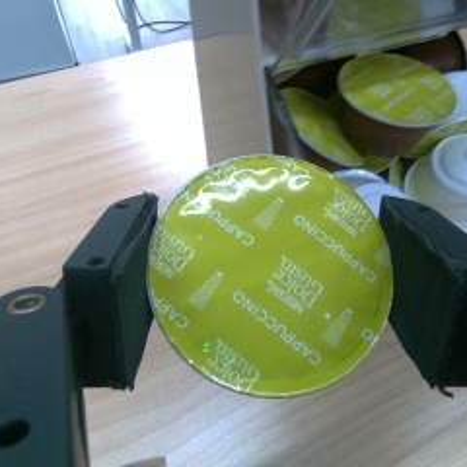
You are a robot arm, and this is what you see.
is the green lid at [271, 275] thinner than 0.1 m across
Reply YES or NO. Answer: YES.
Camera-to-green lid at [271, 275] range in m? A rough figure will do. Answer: Around 0.08 m.
